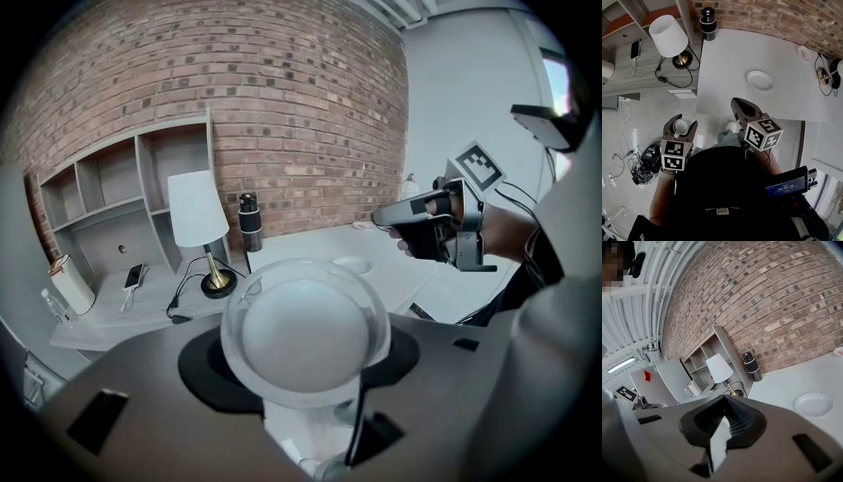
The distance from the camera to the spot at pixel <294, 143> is 59.4 cm.
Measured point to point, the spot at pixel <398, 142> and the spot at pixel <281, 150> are 96.6 cm apart.
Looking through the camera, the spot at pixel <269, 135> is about 53.6 cm away.
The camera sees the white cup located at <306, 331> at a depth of 8.1 cm.
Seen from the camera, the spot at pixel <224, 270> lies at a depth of 50.0 cm.
